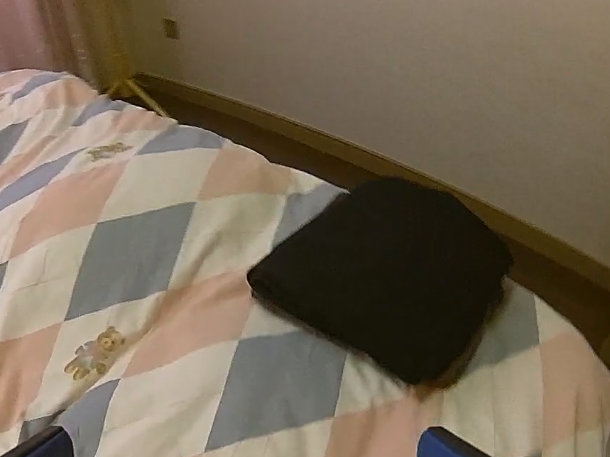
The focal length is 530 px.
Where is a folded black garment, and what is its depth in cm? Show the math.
Position in the image: (388, 276)
Endpoints: (305, 223), (488, 323)
Size in the image = sqrt((488 - 305)**2 + (323 - 223)**2) = 209 px
True size ~ 23.9 cm
Distance = focal length * true size / size in the image = 530 * 23.9 / 209 = 60.6 cm
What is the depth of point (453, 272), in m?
0.552
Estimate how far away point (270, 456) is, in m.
0.497
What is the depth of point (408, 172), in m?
1.612
